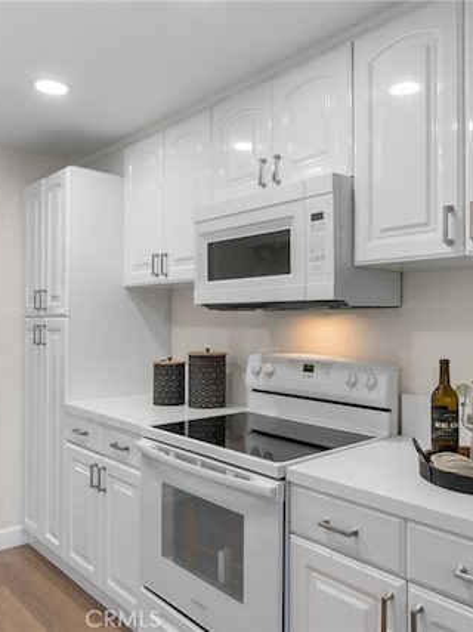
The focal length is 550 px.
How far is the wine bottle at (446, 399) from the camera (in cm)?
158.8
